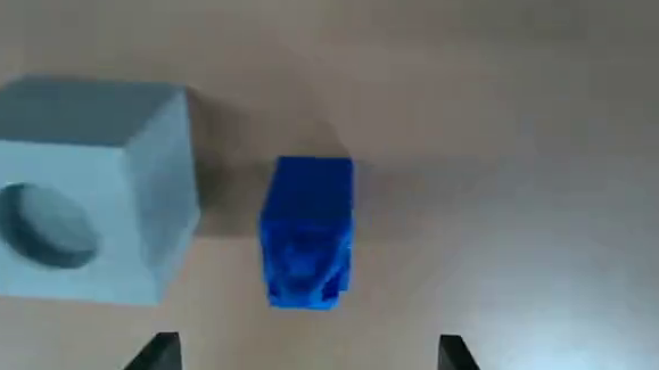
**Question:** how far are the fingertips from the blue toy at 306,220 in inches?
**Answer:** The blue toy at 306,220 lies roughly 2.7 in from the fingertips.

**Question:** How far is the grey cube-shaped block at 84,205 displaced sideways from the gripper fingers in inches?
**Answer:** Lining my fingers up with the grey cube-shaped block at 84,205 takes a sideways move of 4.1 in left.

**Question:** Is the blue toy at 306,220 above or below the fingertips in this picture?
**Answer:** The blue toy at 306,220 appears above the fingertips in the picture.

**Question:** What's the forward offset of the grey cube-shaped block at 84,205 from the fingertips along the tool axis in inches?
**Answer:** In the pointing direction, the distance still to close between the jaws and the grey cube-shaped block at 84,205 is 1.7 in.

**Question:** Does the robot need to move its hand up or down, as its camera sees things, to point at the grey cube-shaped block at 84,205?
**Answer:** To point straight at the grey cube-shaped block at 84,205, the robot's hand shifts in its camera picture up.

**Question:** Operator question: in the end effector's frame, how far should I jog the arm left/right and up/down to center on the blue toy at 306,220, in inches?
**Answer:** The sideways and vertical offset from the gripper's axis to the blue toy at 306,220 is 0.3 in left and 1.3 in up.

